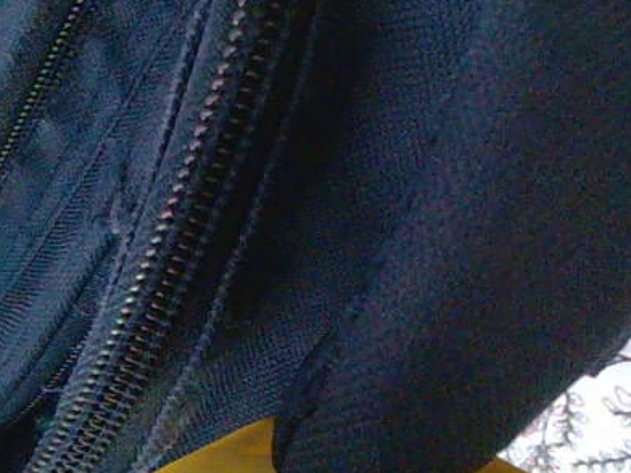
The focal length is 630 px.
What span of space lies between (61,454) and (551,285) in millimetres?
88

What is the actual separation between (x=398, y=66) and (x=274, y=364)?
54 mm

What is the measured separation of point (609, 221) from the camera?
72mm

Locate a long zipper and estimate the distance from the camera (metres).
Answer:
(189, 226), 0.093 metres

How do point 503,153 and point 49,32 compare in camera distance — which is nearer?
point 503,153

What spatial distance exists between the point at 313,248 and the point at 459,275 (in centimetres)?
3.7

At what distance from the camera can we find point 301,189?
9.9cm

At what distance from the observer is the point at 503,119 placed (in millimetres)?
67

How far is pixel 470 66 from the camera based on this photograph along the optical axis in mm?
68

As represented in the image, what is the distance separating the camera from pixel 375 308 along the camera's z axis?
0.070 m

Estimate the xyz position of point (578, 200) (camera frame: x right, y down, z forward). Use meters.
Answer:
(0.030, -0.004, 0.070)

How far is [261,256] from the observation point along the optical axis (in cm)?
10.3

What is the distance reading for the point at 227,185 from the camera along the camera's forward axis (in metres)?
0.093

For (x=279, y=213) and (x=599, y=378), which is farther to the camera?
(x=599, y=378)

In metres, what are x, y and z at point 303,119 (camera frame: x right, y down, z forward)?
(-0.002, -0.017, 0.093)

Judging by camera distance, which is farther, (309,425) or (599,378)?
(599,378)

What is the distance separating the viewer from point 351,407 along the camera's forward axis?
69 mm

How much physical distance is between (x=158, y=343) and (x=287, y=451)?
0.123 feet
